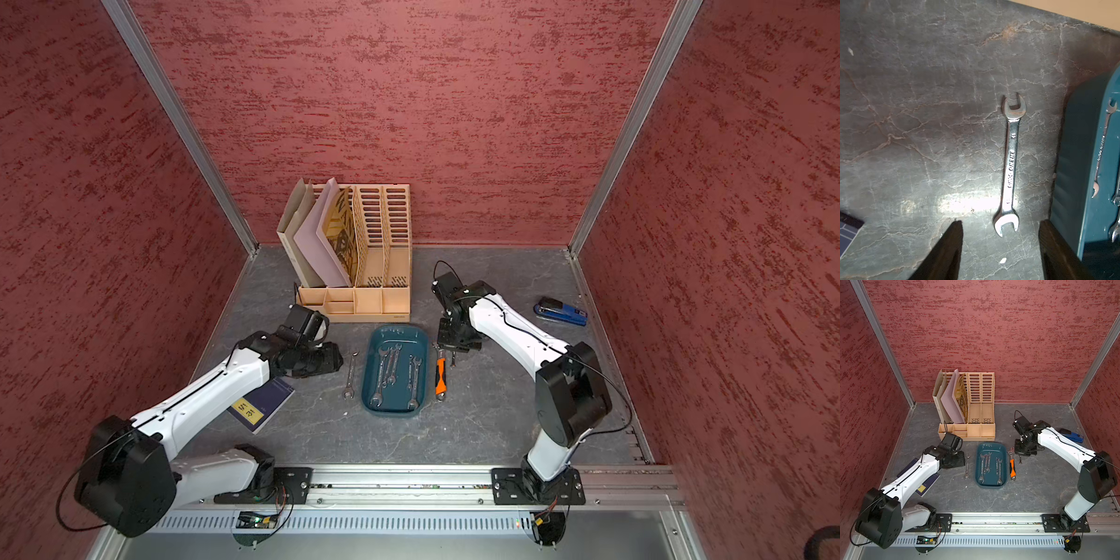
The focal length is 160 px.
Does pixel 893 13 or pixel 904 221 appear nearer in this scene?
pixel 893 13

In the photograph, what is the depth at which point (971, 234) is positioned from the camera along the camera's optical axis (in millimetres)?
180

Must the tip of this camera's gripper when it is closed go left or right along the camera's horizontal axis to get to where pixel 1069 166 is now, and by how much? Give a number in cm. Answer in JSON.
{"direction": "right", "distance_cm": 7.8}

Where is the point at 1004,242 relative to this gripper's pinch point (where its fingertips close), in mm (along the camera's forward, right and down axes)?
(92, 17, 65)

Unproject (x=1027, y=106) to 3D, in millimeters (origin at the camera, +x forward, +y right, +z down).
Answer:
(171, 54, -35)

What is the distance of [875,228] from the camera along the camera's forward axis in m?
0.168

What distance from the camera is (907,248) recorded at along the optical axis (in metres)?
0.174

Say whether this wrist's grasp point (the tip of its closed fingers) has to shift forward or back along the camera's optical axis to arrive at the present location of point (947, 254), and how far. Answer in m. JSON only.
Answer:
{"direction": "back", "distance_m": 0.021}

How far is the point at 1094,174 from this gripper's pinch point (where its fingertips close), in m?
0.086

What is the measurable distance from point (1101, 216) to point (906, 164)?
25.4cm

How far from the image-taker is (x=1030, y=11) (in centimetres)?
15.9

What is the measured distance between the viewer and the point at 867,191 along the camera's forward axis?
0.534ft

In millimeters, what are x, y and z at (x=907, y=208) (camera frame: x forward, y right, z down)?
(169, -71, 64)

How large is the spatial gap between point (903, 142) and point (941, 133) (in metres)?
0.035

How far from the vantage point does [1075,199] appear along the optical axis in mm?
134

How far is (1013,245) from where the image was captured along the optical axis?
0.189 meters

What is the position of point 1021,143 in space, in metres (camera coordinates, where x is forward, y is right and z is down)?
(0.176, 0.049, 0.004)

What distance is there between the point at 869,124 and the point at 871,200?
66 mm

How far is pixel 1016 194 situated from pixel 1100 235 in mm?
145

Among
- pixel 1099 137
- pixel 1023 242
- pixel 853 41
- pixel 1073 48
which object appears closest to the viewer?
pixel 1099 137

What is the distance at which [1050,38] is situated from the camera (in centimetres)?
16.5

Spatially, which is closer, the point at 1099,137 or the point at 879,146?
the point at 1099,137

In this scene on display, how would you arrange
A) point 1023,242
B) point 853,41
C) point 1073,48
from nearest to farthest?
point 853,41 < point 1073,48 < point 1023,242

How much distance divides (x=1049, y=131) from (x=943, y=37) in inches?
5.69

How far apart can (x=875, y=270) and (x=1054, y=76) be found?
0.878ft

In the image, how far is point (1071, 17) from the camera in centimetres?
16.5
